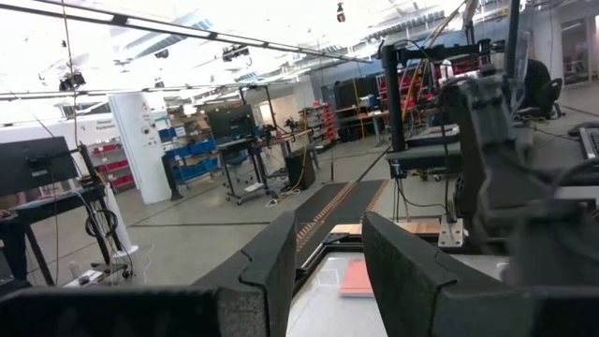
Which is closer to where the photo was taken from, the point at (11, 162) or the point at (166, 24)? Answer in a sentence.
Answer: Pretty sure it's the point at (11, 162).
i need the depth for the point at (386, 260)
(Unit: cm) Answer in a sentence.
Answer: It's about 8 cm away.
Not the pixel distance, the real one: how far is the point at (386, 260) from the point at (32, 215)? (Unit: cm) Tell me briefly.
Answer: Roughly 340 cm.
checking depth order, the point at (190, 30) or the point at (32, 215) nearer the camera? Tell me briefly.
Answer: The point at (32, 215), by the look of it.
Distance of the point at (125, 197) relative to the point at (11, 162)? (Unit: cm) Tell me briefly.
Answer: Close to 339 cm.
